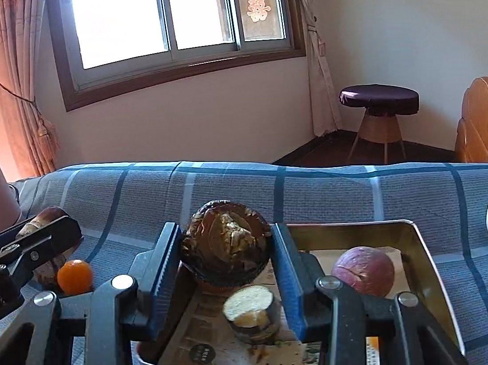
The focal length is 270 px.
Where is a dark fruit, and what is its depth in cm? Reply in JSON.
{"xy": [225, 242], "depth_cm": 10.5}
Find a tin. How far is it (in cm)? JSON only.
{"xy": [437, 280], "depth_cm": 13.1}
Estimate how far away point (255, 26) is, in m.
1.81
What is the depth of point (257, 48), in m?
1.80
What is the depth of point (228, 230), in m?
0.11
